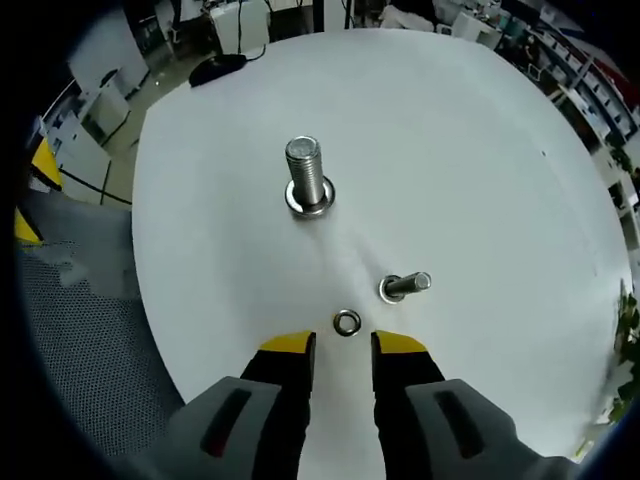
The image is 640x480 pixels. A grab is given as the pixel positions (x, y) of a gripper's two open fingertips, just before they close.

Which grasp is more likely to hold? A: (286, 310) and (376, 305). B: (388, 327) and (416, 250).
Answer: B

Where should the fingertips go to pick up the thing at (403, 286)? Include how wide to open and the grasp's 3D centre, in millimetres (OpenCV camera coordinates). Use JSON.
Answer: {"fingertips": [[362, 284], [437, 286]], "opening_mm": 48, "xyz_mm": [40, 27, 118]}

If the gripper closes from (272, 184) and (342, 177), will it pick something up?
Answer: Yes

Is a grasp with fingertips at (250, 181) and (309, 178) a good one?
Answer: No

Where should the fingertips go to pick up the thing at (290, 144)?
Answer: [[282, 199], [331, 160]]

